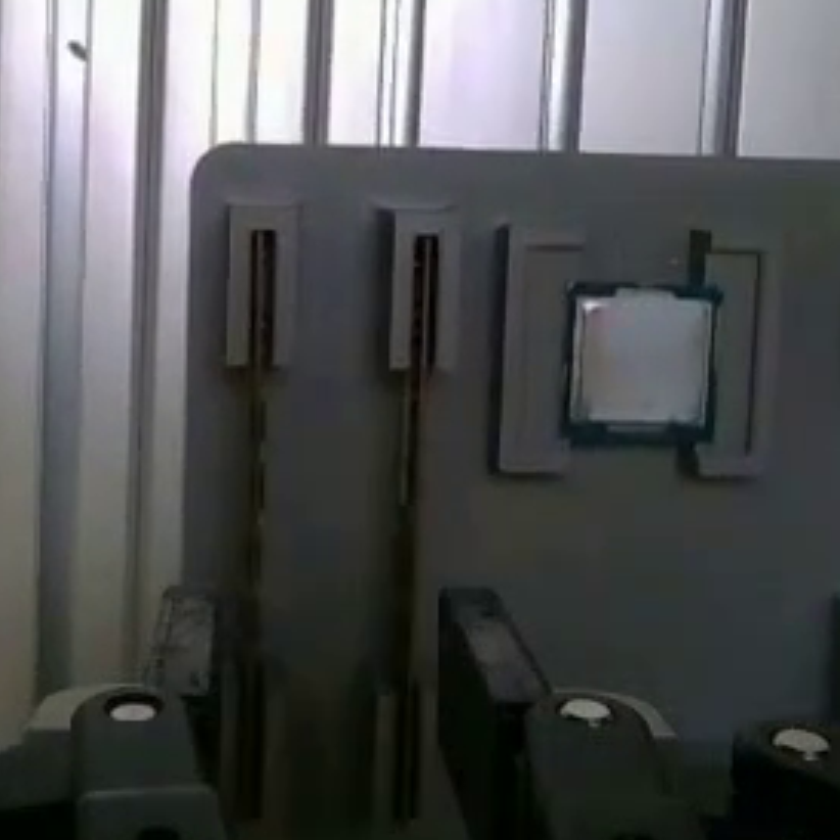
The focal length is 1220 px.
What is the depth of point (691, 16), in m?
0.292
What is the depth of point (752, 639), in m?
0.297
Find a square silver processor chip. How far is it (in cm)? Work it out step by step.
Pixel: (642, 341)
Edge pixels: (637, 438), (644, 288)
Size in pixels = √((644 - 637)² + (438 - 288)²) = 150 px
True size ≈ 3.5 cm
Distance from the camera = focal length · true size / size in pixels = 1220 · 3.5 / 150 = 28.5 cm
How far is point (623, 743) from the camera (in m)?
0.108
